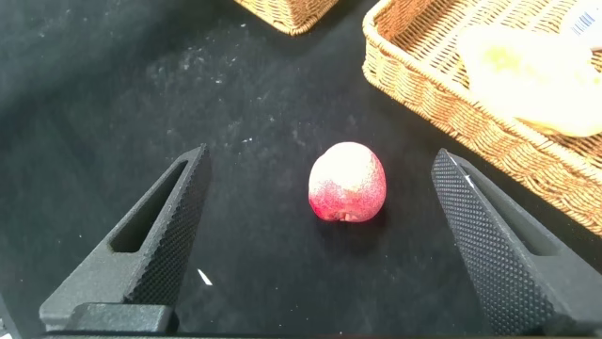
- Teleop here, how wide is the peach at 348,183 so I can set the jaws, in cm? A rough figure will do. Just the number.
= 7
- depth of the peach at 348,183
Use cm. A rough figure will do. Just the number.
= 25
